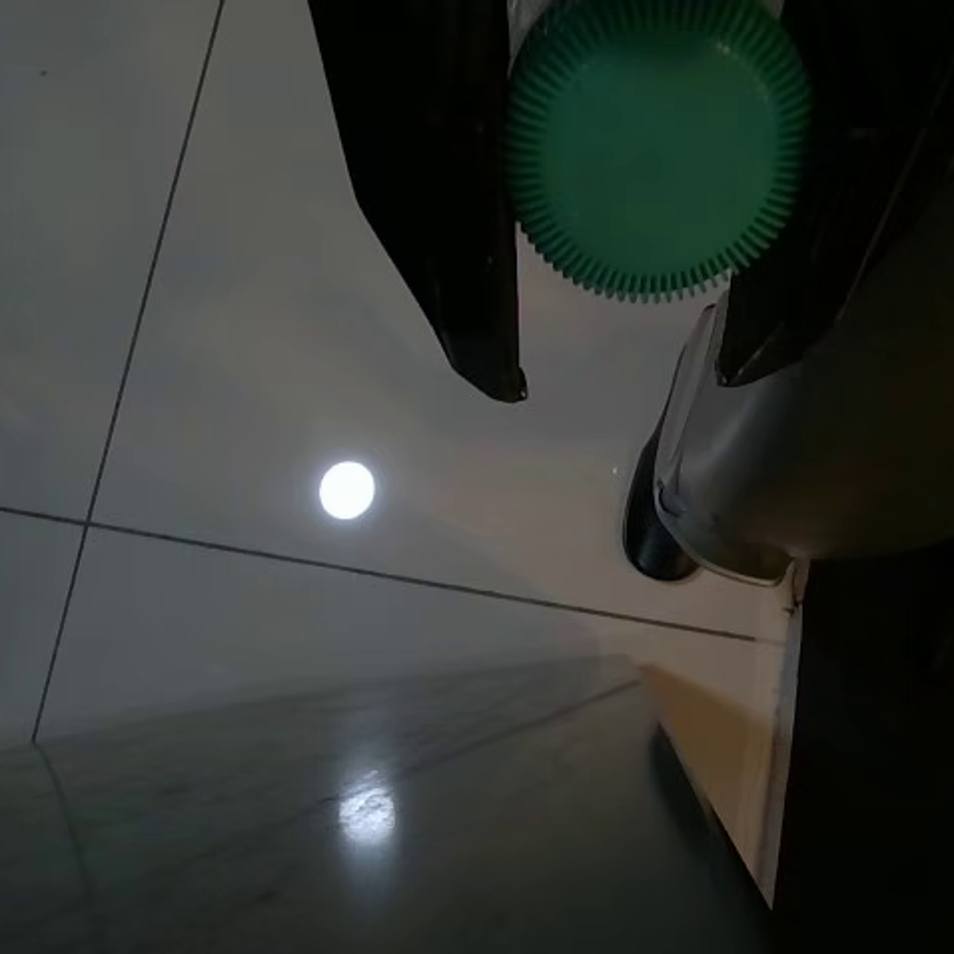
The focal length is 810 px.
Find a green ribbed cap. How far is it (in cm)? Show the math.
Position in the image: (657, 142)
Opposite edges: (507, 150), (803, 150)
Apparent size = 803 - 507 = 296 px
True size ≈ 2.8 cm
Depth = focal length * true size / apparent size = 810 * 2.8 / 296 = 7.7 cm
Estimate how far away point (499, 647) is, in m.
0.622
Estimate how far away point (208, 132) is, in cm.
61.2
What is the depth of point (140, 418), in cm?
61.3
